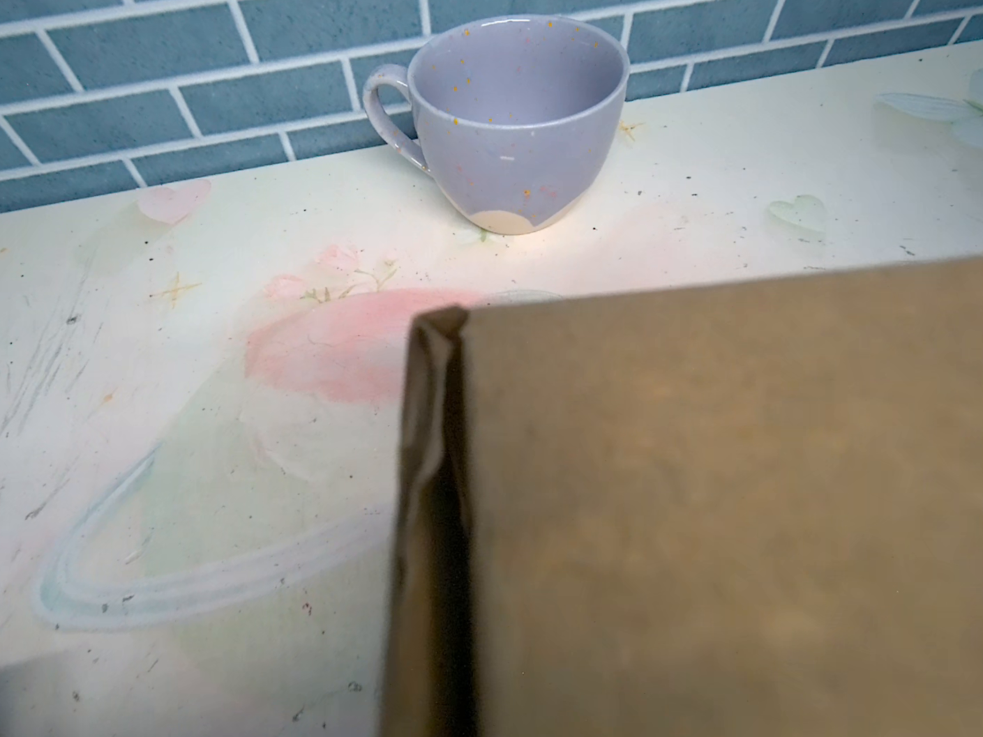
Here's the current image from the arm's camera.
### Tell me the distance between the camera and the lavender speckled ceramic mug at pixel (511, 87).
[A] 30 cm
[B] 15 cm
A

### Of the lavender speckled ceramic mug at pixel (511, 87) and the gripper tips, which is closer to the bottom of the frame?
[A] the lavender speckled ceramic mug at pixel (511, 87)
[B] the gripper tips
B

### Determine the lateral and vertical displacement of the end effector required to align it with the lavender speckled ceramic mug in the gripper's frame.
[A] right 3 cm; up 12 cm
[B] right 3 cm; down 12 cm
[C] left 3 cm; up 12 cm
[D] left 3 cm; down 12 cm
A

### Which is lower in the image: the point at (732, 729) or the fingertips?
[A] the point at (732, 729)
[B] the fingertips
A

